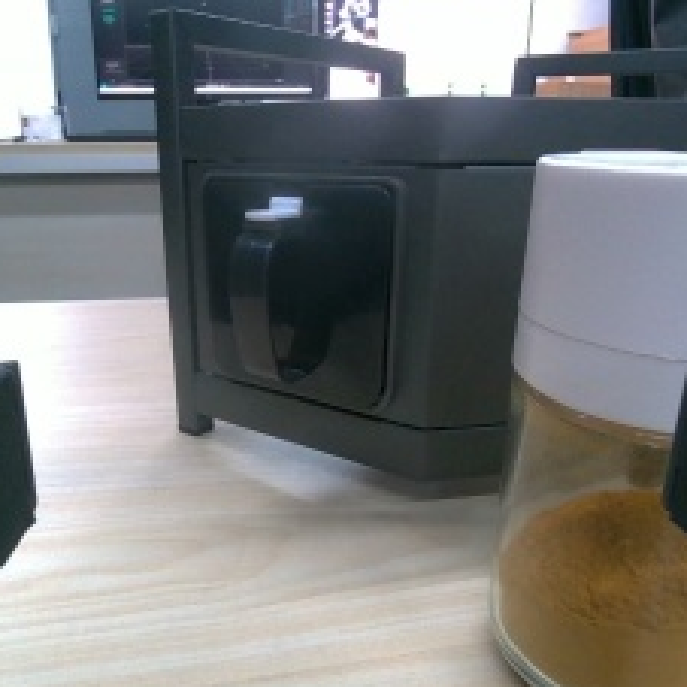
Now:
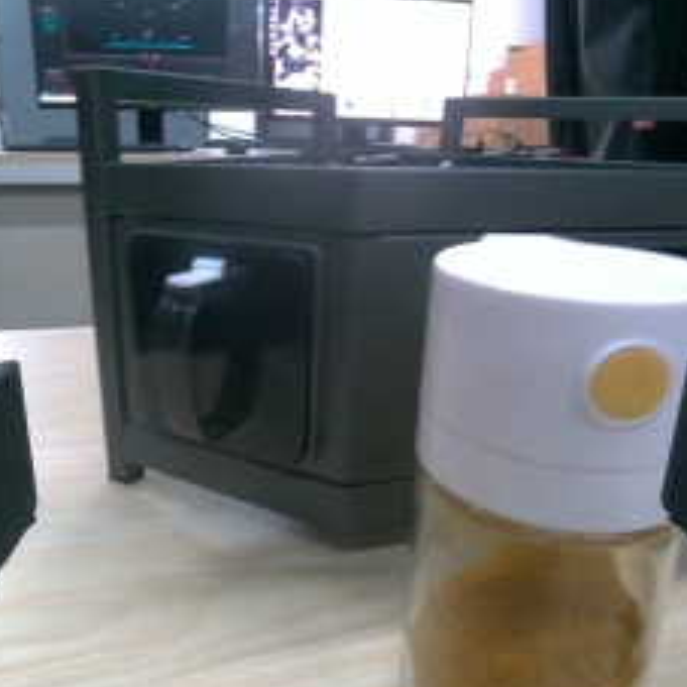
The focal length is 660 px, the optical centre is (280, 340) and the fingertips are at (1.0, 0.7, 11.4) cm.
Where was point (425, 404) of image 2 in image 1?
[524, 311]
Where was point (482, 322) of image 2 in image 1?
[596, 210]
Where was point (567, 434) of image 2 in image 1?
out of view
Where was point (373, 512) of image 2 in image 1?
[454, 458]
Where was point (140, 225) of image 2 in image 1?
[215, 168]
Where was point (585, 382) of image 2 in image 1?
out of view
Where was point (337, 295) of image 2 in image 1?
[420, 228]
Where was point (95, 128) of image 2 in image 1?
[170, 74]
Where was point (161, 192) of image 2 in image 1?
[237, 133]
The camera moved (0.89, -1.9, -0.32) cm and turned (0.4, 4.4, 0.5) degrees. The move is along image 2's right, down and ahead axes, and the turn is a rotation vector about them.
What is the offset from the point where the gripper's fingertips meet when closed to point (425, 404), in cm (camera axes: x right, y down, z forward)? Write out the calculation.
Same point in image 1: (524, 311)
Lens distortion: small
Without the rotation = (524, 311) rotated by (-0.4, -4.4, -0.5) degrees = (468, 314)
Parallax in y = 314 - 404 = -90 px
Pixels from centre = 314 - 340 = -26 px
Depth = (focal length × move down - pixels from centre × move ahead) / parallax = (660 × (-1.9) - (-26) × (-0.32)) / (-90) = (-1254 - 8.32) / (-90) = -1262.32 / (-90) = 14.0 cm
Right of the camera = (x - centre x) × depth / focal length = (425 - 280) × 14.0 / 660 = 3.1 cm
Down from the camera = (y - centre y) × depth / focal length = (404 - 340) × 14.0 / 660 = 1.4 cm
Offset = (right, down, depth) - fingertips = (3.1, 1.4, 14.0) - (1.0, 0.7, 11.4) = (2.1, 0.7, 2.6) cm
Would closing now pinch that exact spot? no
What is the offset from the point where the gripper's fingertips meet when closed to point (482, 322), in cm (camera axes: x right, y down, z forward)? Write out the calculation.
Same point in image 1: (596, 210)
Lens distortion: small
Without the rotation = (596, 210) rotated by (-0.4, -4.4, -0.5) degrees = (534, 216)
Parallax in y = 216 - 322 = -106 px
Pixels from centre = 216 - 340 = -124 px
Depth = (focal length × move down - pixels from centre × move ahead) / parallax = (660 × (-1.9) - (-124) × (-0.32)) / (-106) = (-1254 - 39.68) / (-106) = -1293.68 / (-106) = 12.2 cm
Right of the camera = (x - centre x) × depth / focal length = (482 - 280) × 12.2 / 660 = 3.7 cm
Down from the camera = (y - centre y) × depth / focal length = (322 - 340) × 12.2 / 660 = -0.3 cm
Offset = (right, down, depth) - fingertips = (3.7, -0.3, 12.2) - (1.0, 0.7, 11.4) = (2.7, -1.0, 0.8) cm
Would closing now pinch that exact spot? maybe
